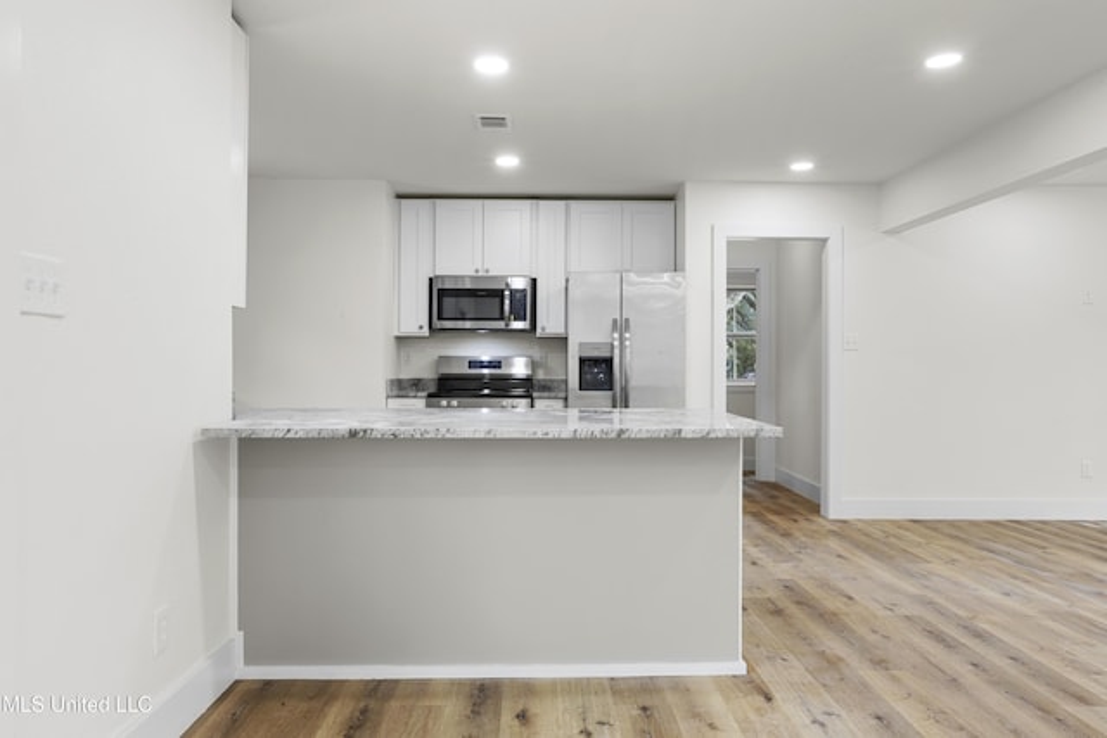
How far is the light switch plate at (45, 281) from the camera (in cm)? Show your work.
Edge pixels: (42, 255), (42, 316)
Real size ≈ 12.5 cm
Size in the image = 316 - 255 = 61 px
Focal length ≈ 700 px
Distance from the camera = focal length × real size / size in the image = 700 × 12.5 / 61 = 143.4 cm
